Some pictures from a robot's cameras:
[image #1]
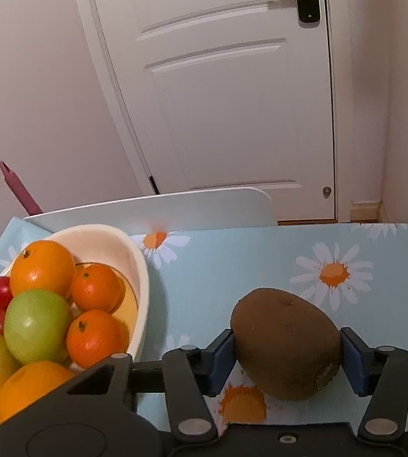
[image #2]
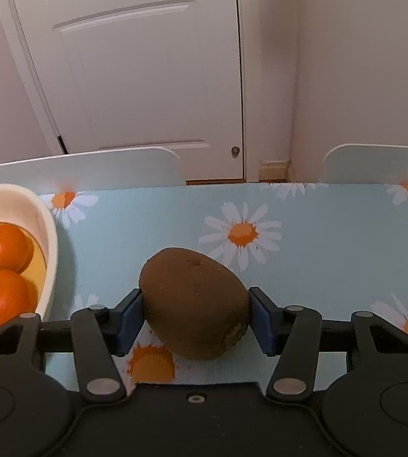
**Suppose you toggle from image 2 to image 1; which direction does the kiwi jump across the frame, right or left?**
right

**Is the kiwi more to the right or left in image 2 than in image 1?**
left

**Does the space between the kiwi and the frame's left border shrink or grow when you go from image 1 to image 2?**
shrink

